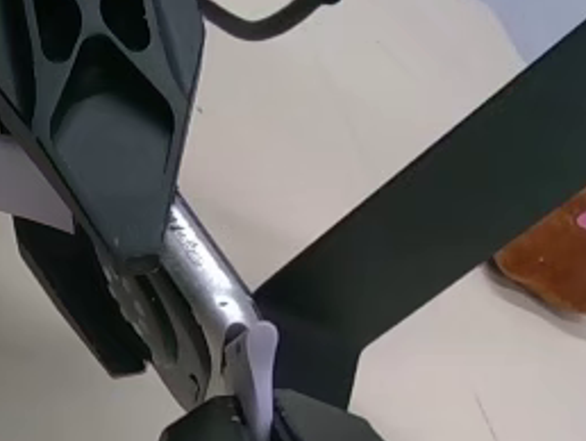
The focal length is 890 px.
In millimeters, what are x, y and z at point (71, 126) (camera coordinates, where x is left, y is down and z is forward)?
(25, -11, 100)

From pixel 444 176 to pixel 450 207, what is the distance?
1.2 centimetres

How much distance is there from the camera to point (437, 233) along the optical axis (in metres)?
0.260

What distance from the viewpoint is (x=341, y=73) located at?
1.715ft

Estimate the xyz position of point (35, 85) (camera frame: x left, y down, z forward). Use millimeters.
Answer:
(28, -15, 98)

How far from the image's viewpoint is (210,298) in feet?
0.324

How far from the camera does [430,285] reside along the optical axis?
0.917 feet

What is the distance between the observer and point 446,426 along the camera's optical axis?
340 millimetres

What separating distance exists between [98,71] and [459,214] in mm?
167

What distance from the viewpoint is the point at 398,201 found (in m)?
0.252

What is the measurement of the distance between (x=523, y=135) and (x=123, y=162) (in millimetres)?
158

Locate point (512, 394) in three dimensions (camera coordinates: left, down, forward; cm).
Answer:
(-9.5, 7.7, 40.3)

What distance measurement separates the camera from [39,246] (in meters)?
0.137

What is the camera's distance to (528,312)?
19.08 inches

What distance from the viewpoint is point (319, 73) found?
1.627 feet
